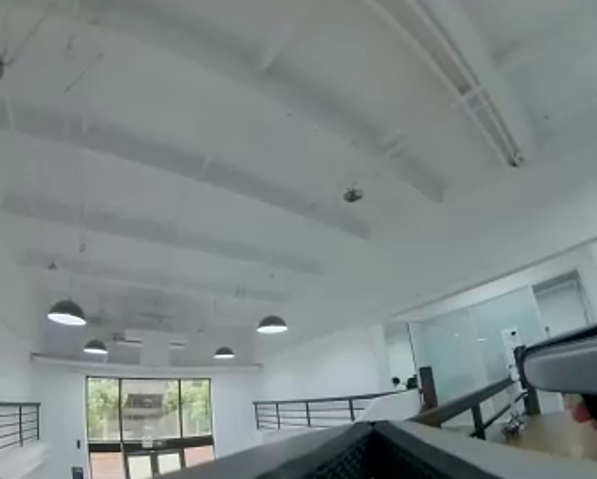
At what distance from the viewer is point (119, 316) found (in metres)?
6.725

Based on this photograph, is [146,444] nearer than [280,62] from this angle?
No

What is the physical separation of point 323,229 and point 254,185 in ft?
5.075

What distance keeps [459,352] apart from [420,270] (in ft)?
8.231

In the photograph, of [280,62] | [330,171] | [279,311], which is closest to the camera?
[280,62]

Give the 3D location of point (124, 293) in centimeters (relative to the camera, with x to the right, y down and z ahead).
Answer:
(-417.3, 112.0, 606.4)

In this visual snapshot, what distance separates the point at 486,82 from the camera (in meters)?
2.029

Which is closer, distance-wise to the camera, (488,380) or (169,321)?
(488,380)

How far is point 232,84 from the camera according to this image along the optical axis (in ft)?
8.674

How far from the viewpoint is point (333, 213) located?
14.788 feet

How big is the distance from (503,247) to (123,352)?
9.304 m

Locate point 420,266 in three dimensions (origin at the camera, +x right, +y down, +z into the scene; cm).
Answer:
(188.8, 39.2, 385.9)

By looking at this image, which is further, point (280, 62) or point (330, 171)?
point (330, 171)

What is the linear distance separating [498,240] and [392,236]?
6.049 ft

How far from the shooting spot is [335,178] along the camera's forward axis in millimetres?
3832

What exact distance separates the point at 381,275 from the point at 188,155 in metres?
3.466

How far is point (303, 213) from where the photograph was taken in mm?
4273

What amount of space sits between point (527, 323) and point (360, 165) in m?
4.221

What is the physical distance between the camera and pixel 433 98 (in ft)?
8.420

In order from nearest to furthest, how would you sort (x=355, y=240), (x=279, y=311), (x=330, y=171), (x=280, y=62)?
(x=280, y=62) < (x=330, y=171) < (x=355, y=240) < (x=279, y=311)

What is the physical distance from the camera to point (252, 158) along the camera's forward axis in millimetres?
3560

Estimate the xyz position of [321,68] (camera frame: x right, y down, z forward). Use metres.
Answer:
(0.153, -1.652, 2.459)

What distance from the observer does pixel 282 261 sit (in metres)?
5.542
